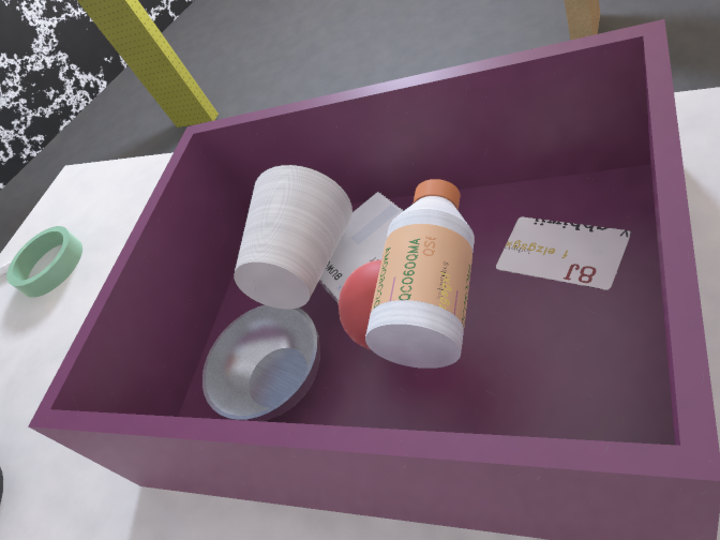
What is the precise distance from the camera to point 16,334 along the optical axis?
2.254 ft

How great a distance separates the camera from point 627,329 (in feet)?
1.334

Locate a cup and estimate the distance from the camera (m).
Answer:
[290, 235], 0.447 m

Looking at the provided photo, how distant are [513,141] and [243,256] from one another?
23.3cm

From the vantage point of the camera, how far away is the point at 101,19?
6.987ft

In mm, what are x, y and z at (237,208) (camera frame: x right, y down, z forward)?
(-125, -62, 609)

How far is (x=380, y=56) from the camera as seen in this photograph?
222.0 centimetres

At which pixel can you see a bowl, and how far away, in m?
(261, 363), 0.507 m

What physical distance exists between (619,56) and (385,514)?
340 mm

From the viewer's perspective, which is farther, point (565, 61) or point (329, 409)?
point (329, 409)

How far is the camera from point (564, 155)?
490 mm

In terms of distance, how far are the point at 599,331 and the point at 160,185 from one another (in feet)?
1.219

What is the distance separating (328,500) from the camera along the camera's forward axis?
0.390 meters

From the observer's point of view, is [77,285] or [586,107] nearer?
[586,107]

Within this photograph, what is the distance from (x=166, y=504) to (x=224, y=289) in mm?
201

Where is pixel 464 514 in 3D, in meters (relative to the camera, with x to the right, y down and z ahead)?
(0.059, 0.140, 0.347)

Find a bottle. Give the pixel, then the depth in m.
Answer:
(423, 282), 0.341 m

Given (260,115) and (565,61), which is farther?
(260,115)

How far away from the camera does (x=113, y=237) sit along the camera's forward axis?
731 mm

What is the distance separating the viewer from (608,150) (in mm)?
477
